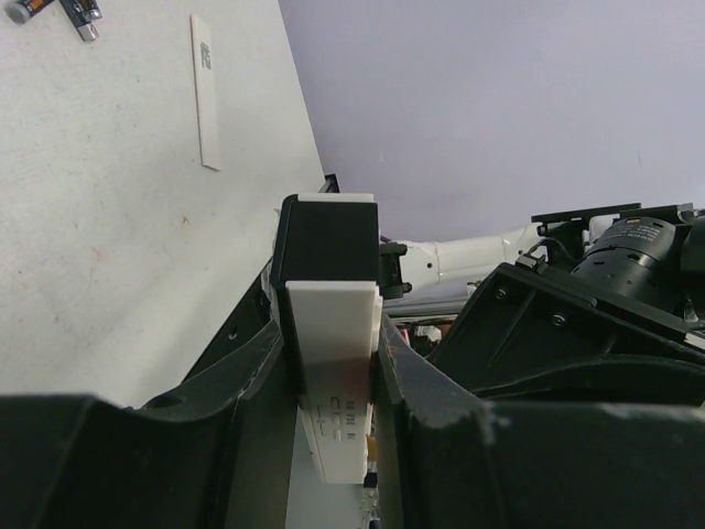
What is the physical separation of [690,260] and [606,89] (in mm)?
568

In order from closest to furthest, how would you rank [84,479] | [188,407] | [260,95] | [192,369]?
[84,479], [188,407], [192,369], [260,95]

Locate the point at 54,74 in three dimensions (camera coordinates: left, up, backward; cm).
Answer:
(18.5, 12.2, -26.8)

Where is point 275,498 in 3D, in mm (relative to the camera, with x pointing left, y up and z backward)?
(17, -52, -98)

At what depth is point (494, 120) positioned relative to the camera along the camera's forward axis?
0.722 m

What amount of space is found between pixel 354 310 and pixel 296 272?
15mm

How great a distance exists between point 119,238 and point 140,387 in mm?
107

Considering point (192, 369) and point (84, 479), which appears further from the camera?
point (192, 369)

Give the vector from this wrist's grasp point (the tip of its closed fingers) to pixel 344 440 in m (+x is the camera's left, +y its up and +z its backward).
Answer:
(-0.003, -0.045, -0.009)

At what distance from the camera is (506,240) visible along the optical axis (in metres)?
0.538

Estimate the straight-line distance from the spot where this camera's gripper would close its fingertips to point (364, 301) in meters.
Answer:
0.060

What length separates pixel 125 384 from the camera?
295mm

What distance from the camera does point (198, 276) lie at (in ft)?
1.278

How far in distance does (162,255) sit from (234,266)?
0.109m

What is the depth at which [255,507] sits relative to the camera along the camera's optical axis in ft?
0.260

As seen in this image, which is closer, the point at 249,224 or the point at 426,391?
the point at 426,391

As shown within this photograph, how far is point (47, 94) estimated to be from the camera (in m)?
0.261

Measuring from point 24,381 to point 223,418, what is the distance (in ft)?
0.770

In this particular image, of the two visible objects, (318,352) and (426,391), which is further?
(318,352)

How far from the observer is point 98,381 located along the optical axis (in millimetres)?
275

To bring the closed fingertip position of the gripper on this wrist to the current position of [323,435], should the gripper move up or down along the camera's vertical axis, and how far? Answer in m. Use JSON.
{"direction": "down", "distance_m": 0.043}

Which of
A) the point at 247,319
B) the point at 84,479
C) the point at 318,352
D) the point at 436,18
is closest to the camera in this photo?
the point at 84,479

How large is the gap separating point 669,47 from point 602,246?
583 millimetres

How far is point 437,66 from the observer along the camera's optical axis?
68.7cm

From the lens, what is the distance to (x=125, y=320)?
0.988 ft

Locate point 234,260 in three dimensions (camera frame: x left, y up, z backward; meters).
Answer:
(0.121, 0.009, -0.452)

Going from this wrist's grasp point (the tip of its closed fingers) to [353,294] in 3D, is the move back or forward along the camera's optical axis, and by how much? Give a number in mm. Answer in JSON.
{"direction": "back", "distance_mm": 60}
